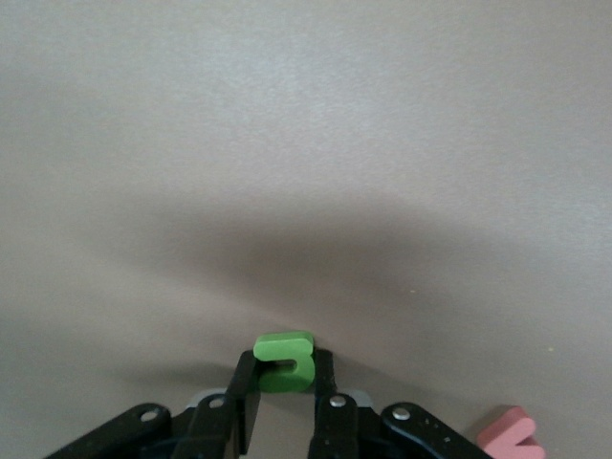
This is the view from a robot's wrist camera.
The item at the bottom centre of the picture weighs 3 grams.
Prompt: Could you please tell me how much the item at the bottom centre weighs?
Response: It weighs 3 grams.

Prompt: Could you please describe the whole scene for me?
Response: A plain grey-beige surface fills most of the view, with a soft dark shadow across its middle. At the bottom, two black gripper fingers hold a green piece shaped like a letter or number. A pink piece sits at the lower right, partly out of view.

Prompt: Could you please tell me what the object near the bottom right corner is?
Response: It is a small pink piece shaped like a letter or number, partly cut off by the edge of the picture.

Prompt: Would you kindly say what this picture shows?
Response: A black gripper holds a small green character-shaped piece above a plain greyish surface, with a pink piece lying nearby.

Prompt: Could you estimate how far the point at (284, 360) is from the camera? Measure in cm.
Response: 15.6

